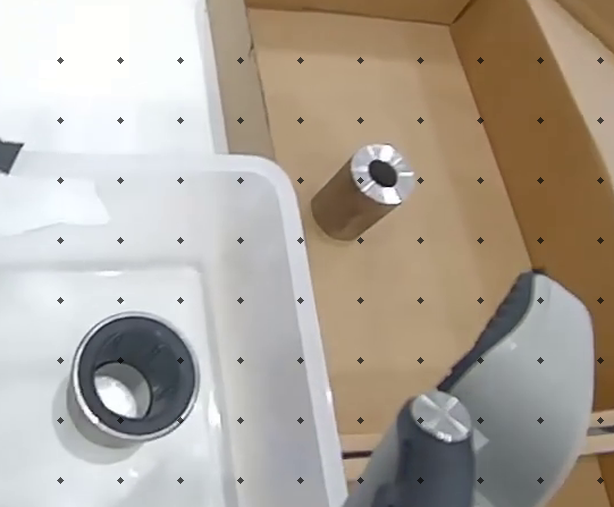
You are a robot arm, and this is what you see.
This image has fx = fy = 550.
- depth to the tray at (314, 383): 0.211 m
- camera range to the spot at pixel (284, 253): 0.231 m
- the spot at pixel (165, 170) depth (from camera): 0.219 m
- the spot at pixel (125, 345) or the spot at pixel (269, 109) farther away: the spot at pixel (269, 109)
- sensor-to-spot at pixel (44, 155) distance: 0.196 m
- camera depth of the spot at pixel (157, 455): 0.262 m
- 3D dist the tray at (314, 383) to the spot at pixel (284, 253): 0.055 m
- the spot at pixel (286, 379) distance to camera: 0.229 m
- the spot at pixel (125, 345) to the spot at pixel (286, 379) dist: 0.069 m
